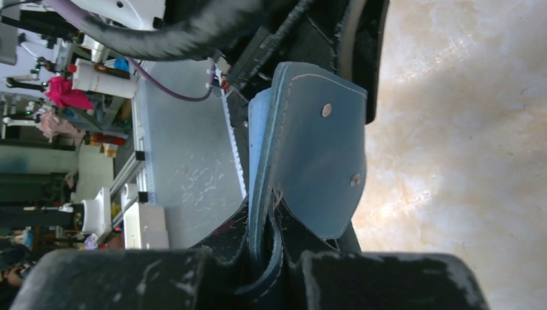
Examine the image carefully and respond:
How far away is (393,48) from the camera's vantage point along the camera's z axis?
0.282 meters

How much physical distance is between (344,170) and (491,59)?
0.562 ft

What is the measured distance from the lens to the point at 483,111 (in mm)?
223

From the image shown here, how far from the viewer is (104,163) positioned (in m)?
3.759

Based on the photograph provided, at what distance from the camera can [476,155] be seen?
224 mm

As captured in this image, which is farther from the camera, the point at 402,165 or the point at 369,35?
the point at 402,165

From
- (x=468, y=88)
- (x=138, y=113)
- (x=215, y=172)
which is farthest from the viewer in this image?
(x=138, y=113)

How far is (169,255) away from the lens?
33mm

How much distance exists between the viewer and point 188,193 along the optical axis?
56.6 cm

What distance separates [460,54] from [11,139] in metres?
4.647

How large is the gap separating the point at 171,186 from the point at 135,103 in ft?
1.347

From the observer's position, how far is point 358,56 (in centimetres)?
16.5

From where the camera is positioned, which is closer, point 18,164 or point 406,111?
point 406,111

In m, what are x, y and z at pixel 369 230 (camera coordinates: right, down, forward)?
(0.098, 0.076, 0.286)

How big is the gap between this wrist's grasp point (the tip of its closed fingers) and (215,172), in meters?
0.365

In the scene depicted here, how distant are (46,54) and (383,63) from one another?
3770 mm

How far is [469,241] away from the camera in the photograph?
22.2 cm

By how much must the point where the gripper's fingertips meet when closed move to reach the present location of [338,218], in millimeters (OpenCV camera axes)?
(45, 18, 27)

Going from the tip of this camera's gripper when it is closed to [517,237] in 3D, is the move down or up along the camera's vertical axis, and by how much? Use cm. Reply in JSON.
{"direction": "down", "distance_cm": 3.8}

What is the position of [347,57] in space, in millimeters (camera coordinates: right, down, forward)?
(33, -44, 124)

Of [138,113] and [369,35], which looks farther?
[138,113]

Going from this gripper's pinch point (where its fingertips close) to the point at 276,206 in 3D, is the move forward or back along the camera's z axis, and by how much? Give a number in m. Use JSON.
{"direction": "back", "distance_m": 0.034}

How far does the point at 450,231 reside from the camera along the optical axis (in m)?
0.233

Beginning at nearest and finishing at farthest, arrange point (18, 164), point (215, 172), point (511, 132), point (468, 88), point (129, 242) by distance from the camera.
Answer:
point (511, 132), point (468, 88), point (215, 172), point (129, 242), point (18, 164)

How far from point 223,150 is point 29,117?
3361mm

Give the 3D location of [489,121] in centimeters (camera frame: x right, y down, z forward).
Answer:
(17.1, -2.9, 21.9)

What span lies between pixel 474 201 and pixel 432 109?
0.086m
